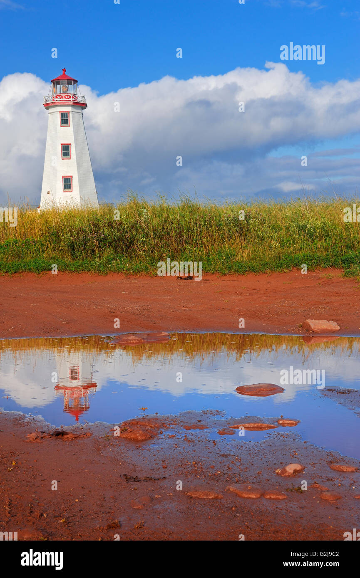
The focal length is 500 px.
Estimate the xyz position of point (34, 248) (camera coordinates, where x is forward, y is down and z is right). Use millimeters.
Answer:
(17828, -1419, -5145)

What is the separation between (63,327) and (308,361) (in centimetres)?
487

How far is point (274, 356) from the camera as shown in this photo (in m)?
7.46

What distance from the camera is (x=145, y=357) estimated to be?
7453 mm

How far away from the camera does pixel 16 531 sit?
9.89 feet

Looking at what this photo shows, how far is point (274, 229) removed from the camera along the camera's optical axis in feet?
55.5

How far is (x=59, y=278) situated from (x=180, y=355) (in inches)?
370

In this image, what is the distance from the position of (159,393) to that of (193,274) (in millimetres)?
9903

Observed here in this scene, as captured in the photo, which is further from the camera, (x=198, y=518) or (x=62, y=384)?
(x=62, y=384)

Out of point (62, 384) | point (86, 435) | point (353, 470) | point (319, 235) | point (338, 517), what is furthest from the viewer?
point (319, 235)

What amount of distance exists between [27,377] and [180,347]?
8.52ft

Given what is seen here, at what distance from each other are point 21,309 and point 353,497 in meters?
9.17

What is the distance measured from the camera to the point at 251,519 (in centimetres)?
309

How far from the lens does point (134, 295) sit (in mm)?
12828

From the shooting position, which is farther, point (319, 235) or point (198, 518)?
point (319, 235)

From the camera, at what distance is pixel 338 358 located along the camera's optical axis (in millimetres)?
7348

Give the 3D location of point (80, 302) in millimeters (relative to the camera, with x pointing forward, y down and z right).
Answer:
(11820, 317, -2339)

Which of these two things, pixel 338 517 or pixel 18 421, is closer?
pixel 338 517

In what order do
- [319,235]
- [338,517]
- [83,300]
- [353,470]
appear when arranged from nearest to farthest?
[338,517]
[353,470]
[83,300]
[319,235]

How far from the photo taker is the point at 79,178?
32.5 m

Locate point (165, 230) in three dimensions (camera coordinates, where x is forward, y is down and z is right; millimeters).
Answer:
(17500, -2027, -505)

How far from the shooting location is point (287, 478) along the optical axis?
3646mm

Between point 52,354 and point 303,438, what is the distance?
14.8 ft
